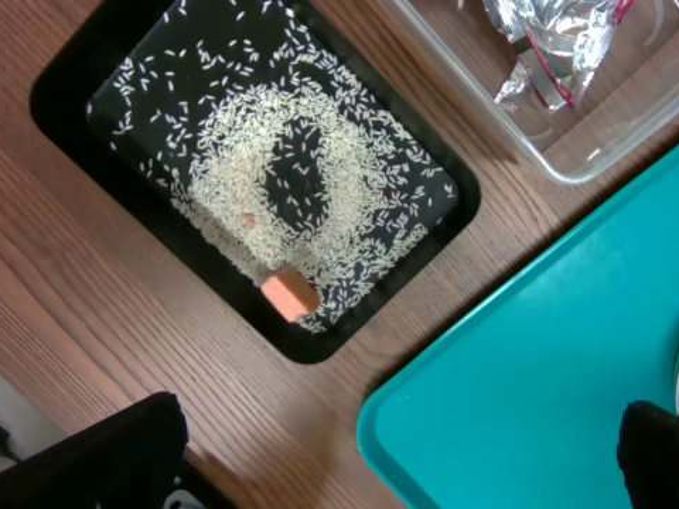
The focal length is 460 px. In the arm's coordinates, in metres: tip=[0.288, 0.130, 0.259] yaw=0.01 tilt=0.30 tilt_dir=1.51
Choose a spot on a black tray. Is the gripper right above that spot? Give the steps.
Black tray: pixel (108, 36)
Going straight down, the gripper lands at: (394, 247)
Offset right in the image ≈ -0.196 m
Offset up in the image ≈ 0.145 m
Image right, in the arm's axes = (cos(yaw), sin(yaw)) = (cos(0.01), sin(0.01)) = (1.000, 0.010)
Image up, in the arm's axes = (-sin(yaw), cos(yaw)) = (-0.010, 1.000)
Move = offset right × image right + offset up × image up = -0.196 × (1.000, 0.010) + 0.145 × (-0.010, 1.000) = (-0.197, 0.143) m
Target = tip + move = (0.288, 0.130) + (-0.197, 0.143) = (0.091, 0.273) m
Length of the move = √((-0.197)² + 0.143²) = 0.243 m
Lined up (within 0.02 m)? 0.243 ≥ 0.02, so no
